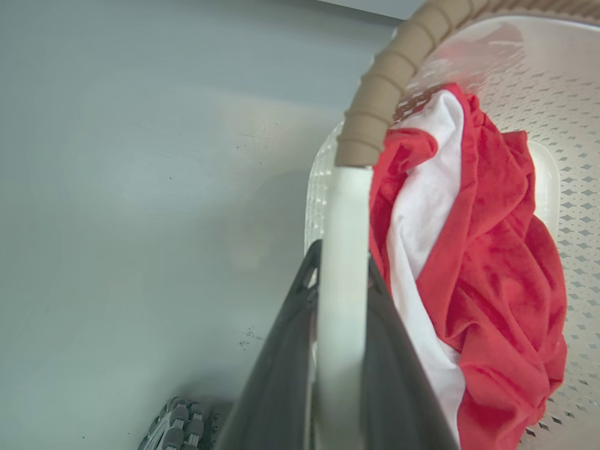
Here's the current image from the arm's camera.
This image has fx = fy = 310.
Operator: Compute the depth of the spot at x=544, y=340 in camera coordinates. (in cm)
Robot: Around 14.3 centimeters.
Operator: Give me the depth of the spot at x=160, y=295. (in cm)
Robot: Around 40.0 centimeters.
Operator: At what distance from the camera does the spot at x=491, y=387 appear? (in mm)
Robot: Around 131 millimeters.
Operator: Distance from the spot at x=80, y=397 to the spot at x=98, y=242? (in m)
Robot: Around 0.184 meters.
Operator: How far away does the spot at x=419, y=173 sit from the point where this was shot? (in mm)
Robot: Around 140 millimeters.
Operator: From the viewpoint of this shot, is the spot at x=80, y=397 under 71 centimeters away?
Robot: Yes.
